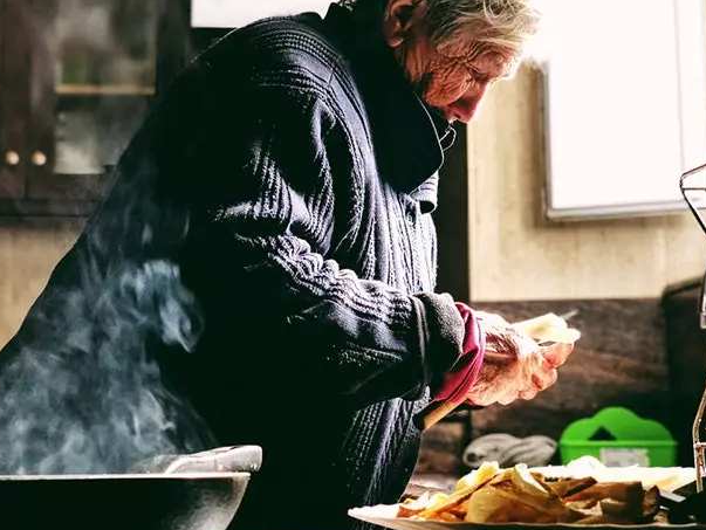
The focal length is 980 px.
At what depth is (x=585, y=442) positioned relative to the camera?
2.76 m

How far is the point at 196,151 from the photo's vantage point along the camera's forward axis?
4.54 feet

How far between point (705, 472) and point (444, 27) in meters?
0.78

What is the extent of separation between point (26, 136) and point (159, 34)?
546mm

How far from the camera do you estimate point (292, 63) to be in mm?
1354

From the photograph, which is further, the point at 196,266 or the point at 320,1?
the point at 320,1

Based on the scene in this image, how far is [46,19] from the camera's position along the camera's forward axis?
321cm

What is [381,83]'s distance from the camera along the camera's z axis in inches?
61.8

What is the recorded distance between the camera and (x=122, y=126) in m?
3.28

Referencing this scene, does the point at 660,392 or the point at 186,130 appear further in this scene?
the point at 660,392

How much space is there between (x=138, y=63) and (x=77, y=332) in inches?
77.8

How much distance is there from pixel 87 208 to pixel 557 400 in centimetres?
160

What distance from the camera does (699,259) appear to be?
3043mm

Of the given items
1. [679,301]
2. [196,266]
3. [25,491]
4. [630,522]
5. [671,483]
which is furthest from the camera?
[679,301]

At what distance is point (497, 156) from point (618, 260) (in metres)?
0.50

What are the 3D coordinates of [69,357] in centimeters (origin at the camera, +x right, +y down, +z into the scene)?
(-43, 14, 149)

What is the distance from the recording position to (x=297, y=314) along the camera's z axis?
126cm

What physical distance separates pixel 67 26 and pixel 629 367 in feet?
6.91

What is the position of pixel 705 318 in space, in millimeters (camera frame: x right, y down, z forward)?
(741, 113, 2090)

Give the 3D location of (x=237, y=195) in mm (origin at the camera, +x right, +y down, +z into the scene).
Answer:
(-151, -90, 1283)

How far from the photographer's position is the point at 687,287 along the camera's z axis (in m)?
2.86

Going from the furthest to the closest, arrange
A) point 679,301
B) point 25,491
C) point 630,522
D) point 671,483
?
point 679,301 → point 671,483 → point 630,522 → point 25,491
